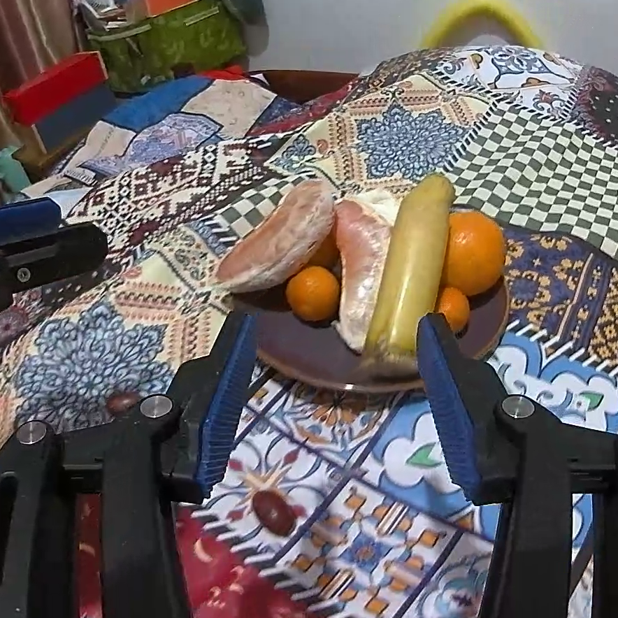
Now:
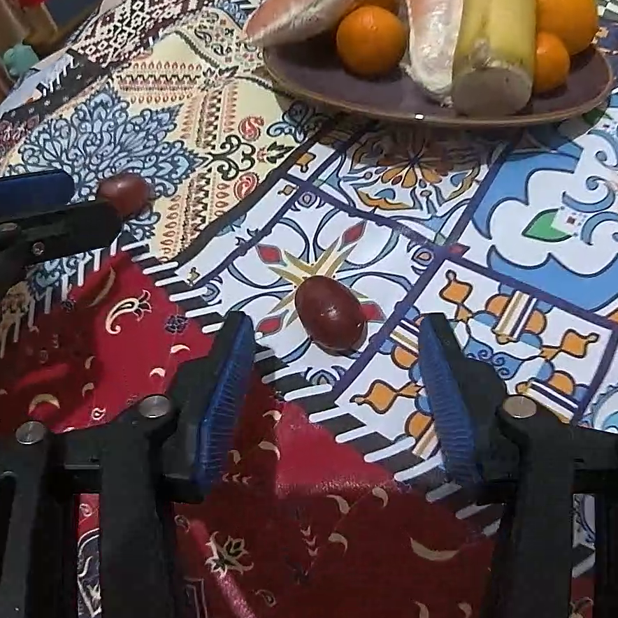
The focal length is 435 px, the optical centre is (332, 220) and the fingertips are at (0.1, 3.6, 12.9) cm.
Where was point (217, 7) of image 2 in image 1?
[194, 229]
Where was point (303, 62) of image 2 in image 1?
[261, 305]
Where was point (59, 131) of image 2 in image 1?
[68, 333]
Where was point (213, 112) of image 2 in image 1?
[192, 340]
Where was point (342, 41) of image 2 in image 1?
[291, 295]
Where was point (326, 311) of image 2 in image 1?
[270, 514]
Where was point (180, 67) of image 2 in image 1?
[163, 289]
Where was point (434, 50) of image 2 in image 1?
[358, 311]
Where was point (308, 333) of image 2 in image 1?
[259, 522]
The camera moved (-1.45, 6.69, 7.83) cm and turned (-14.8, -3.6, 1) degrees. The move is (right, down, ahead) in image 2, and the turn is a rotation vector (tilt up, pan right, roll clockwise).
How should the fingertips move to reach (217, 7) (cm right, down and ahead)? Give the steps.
In image 1: (194, 229)
Lens distortion: too large to triangulate
Estimated depth ~ 26.8 cm
Right of the camera ~ -7.9 cm
Down from the camera ~ -14.8 cm
Offset = (right, down, depth) - fingertips = (-7.9, -14.8, 26.8) - (0.1, 3.6, 12.9) = (-8.0, -18.4, 13.9) cm
Between the fingers? no
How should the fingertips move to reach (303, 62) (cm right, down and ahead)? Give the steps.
In image 1: (261, 305)
Lens distortion: too large to triangulate
Estimated depth ~ 22.4 cm
Right of the camera ~ -1.5 cm
Down from the camera ~ -8.6 cm
Offset = (right, down, depth) - fingertips = (-1.5, -8.6, 22.4) - (0.1, 3.6, 12.9) = (-1.6, -12.2, 9.5) cm
Between the fingers? no
